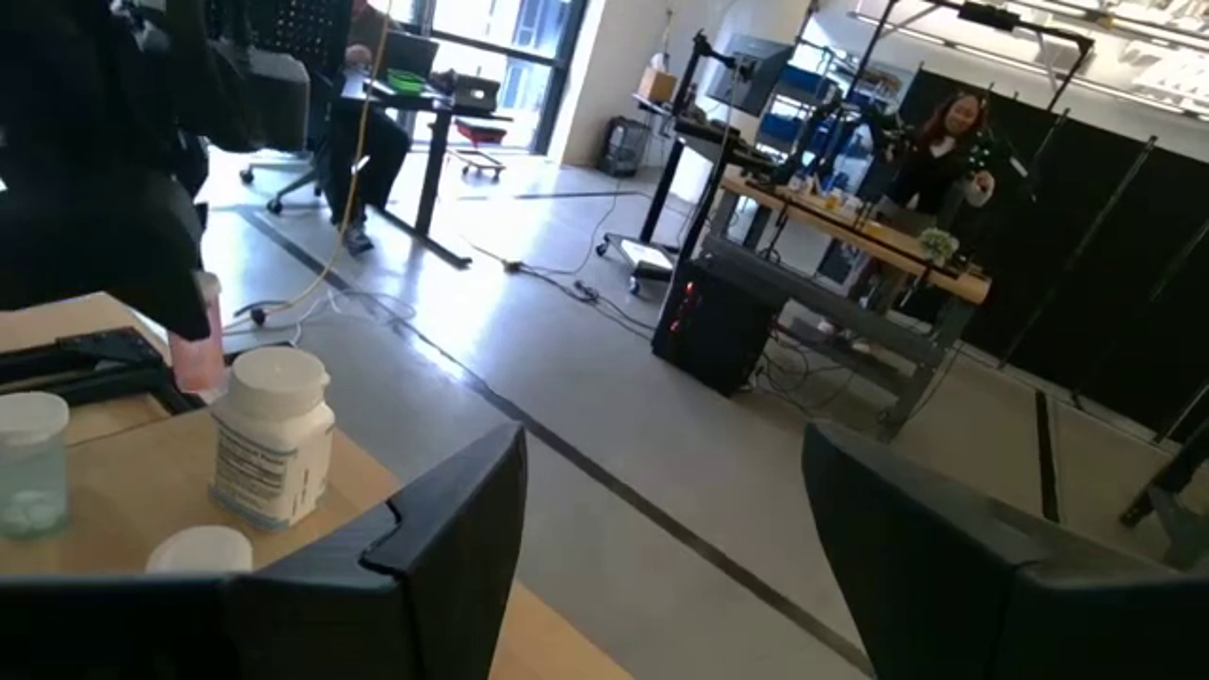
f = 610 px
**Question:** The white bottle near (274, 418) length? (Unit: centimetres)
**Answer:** 9.0

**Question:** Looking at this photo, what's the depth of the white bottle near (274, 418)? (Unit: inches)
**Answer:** 11.1

